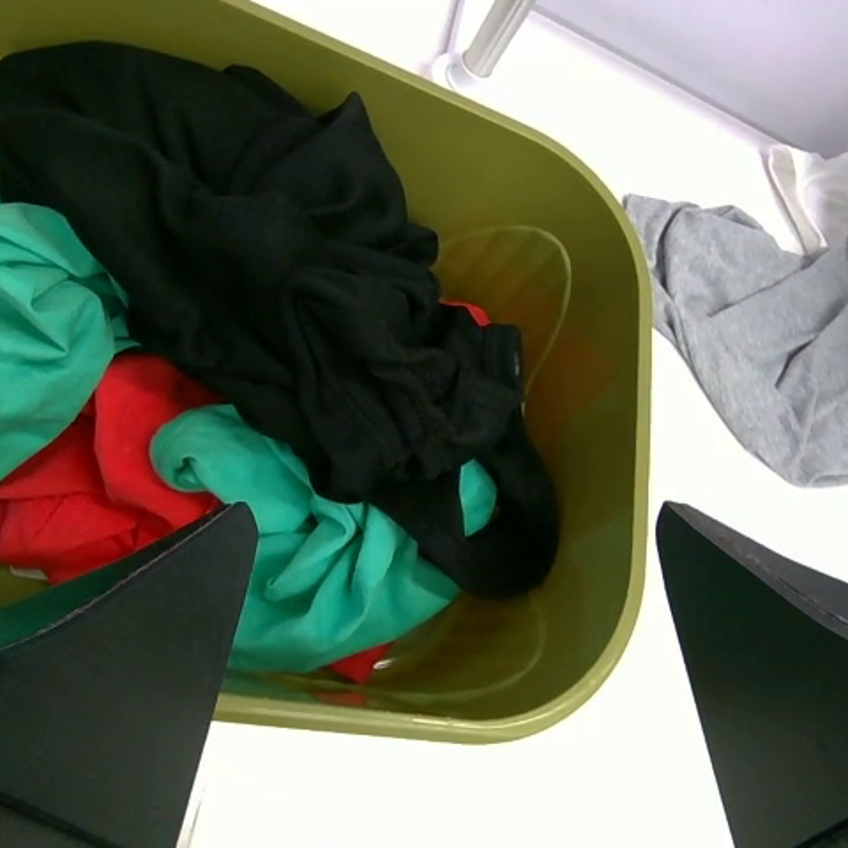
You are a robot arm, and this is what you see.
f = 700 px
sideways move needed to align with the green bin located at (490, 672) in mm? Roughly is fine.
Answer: Right by 14 millimeters.
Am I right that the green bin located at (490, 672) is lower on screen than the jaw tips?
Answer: Yes.
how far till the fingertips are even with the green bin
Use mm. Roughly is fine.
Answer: Around 33 millimeters.
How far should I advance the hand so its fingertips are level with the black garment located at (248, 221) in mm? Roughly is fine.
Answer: Around 138 millimeters.
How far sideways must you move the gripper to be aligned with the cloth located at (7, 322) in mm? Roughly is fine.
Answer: Left by 170 millimeters.
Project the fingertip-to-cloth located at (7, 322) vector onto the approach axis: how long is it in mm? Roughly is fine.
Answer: Around 116 millimeters.
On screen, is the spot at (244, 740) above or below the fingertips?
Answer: Below.
